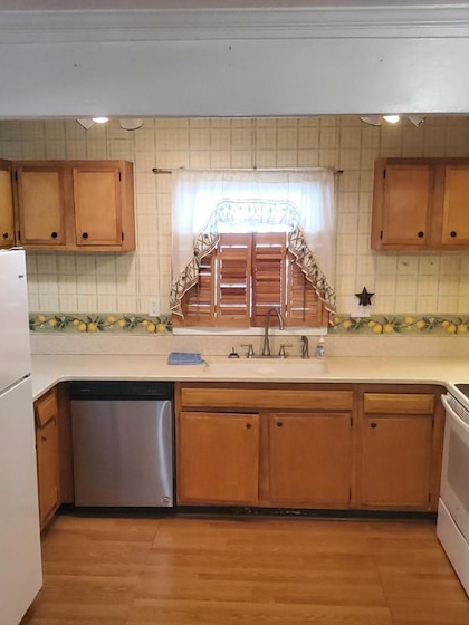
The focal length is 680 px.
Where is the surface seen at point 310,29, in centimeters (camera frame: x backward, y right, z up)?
(-219, 24, 88)

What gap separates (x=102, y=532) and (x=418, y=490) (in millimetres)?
1860

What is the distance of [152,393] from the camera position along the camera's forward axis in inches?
156

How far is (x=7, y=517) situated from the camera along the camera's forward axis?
271 centimetres

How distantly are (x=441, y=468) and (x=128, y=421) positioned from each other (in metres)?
1.83

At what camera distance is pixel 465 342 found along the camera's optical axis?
443cm

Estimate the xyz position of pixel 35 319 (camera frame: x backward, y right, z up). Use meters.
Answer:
(-4.57, -1.34, -0.05)

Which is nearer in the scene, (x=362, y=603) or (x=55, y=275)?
(x=362, y=603)

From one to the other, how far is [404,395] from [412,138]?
5.24 feet

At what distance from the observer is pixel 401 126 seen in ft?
14.0

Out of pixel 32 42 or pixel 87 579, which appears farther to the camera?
pixel 87 579

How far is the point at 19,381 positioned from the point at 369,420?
203 centimetres

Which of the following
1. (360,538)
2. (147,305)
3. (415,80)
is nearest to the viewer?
(415,80)

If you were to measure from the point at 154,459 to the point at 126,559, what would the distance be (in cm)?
64

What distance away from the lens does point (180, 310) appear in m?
4.46

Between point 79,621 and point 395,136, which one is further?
point 395,136

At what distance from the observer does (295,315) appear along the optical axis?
4440 mm

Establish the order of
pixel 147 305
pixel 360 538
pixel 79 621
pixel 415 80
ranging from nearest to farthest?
pixel 415 80
pixel 79 621
pixel 360 538
pixel 147 305

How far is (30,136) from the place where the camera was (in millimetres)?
4383

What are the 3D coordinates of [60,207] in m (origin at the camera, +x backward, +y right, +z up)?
(-4.17, -1.06, 0.64)

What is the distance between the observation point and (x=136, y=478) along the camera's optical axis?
4.03m

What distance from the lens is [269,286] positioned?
441cm

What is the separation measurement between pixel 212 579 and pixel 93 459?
108 centimetres
